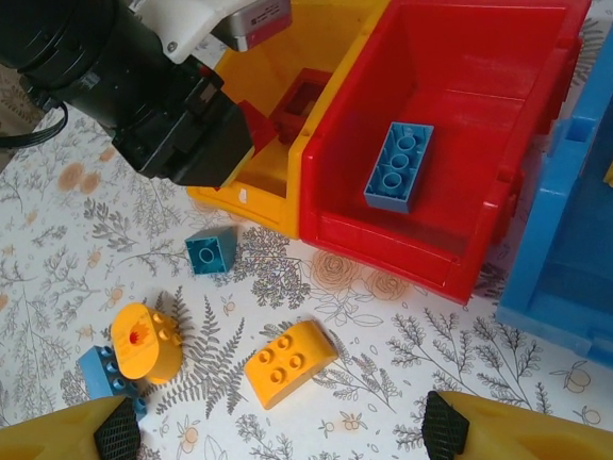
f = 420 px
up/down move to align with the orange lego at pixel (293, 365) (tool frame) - 4 in down.
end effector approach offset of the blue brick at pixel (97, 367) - 7 in.
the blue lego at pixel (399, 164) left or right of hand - Right.
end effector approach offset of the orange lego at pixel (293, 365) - 6 in.
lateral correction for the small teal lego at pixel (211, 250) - 2 in left.
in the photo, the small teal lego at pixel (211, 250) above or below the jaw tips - Above.
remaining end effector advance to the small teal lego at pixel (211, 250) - 9 in.
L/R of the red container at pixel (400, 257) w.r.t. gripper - Right.
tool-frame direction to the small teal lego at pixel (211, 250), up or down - Down.
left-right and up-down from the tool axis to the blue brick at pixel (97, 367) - 5 in left, 6 in down.
